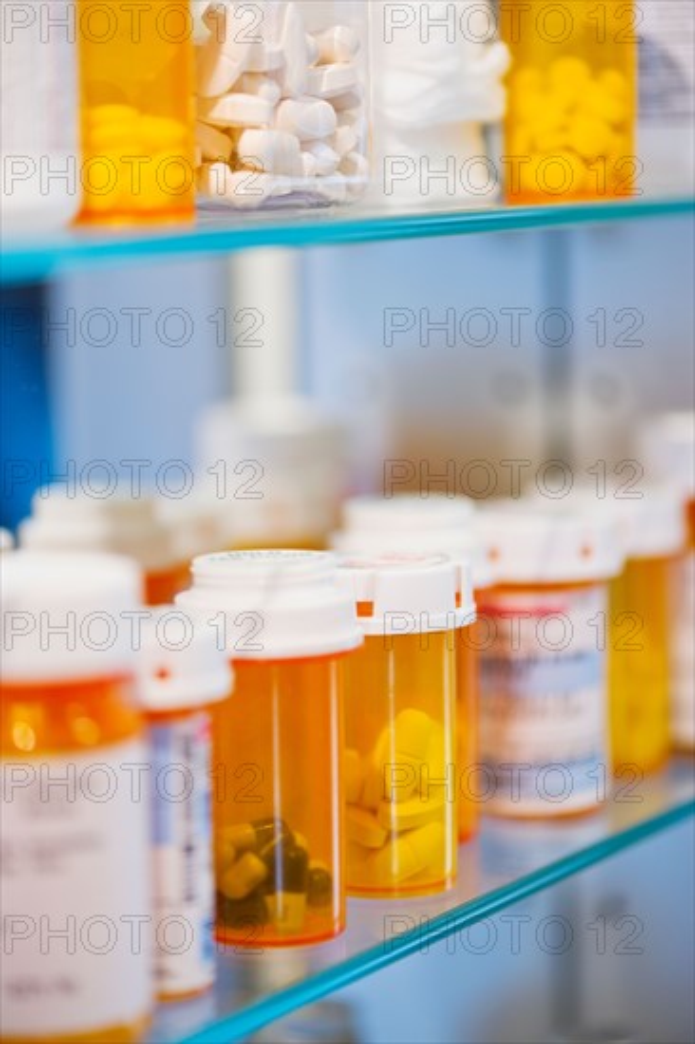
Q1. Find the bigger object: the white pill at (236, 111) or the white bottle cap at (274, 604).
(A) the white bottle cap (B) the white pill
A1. A

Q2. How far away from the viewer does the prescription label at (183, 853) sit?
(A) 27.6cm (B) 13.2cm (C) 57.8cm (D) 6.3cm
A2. C

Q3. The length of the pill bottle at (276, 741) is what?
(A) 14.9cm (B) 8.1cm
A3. B

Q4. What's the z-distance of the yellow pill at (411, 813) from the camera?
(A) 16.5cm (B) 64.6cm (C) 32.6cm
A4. B

